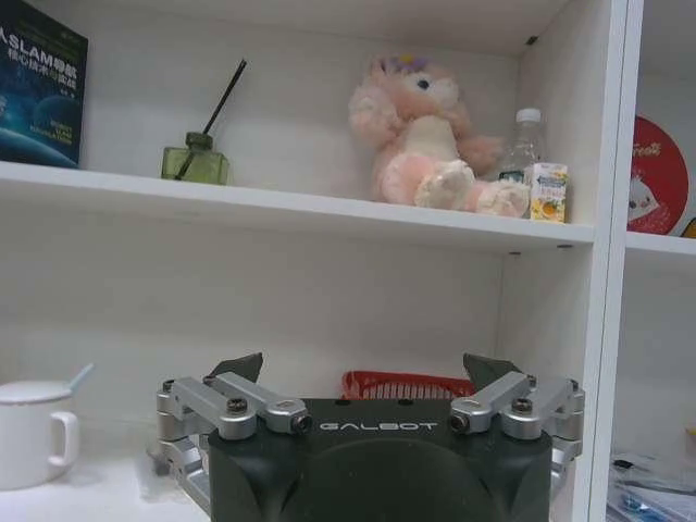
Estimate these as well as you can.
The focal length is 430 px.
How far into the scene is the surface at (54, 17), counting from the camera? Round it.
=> Approx. 0.68 m.
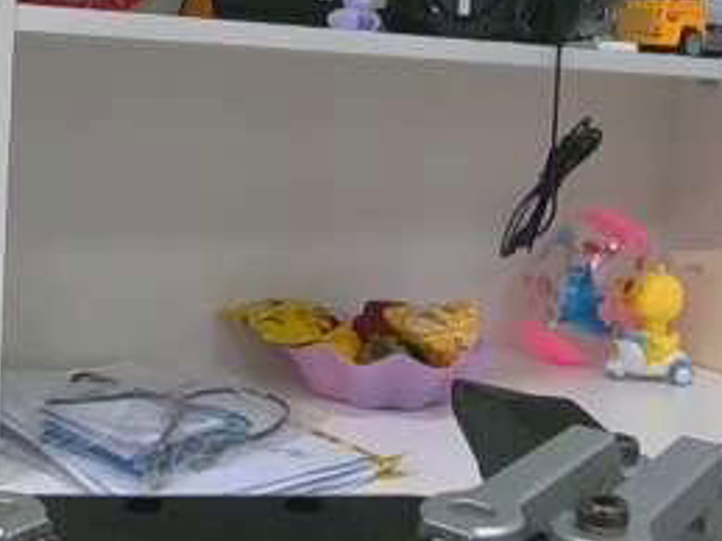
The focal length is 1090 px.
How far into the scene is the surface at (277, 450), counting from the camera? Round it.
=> Approx. 0.87 m.
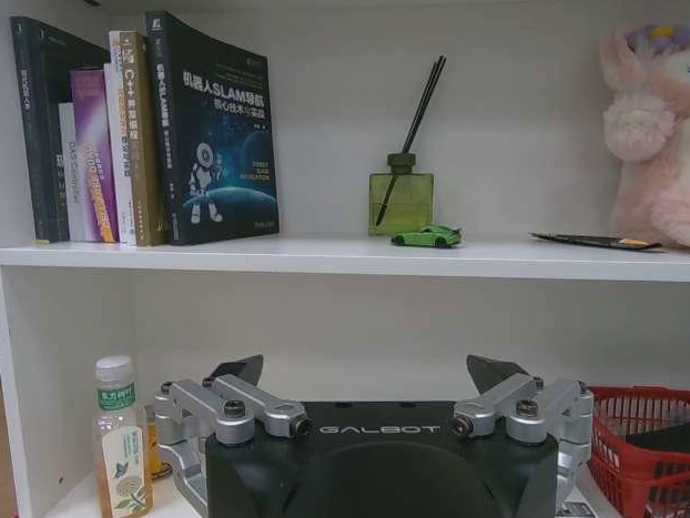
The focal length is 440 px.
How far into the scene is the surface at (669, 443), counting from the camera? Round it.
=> Approx. 0.60 m.
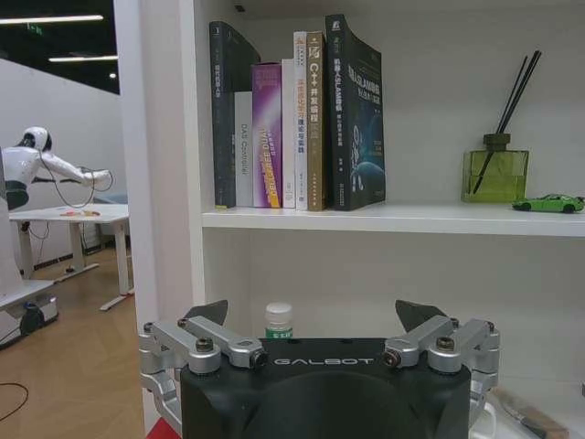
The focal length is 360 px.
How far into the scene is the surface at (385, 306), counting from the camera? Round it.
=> Approx. 0.70 m.
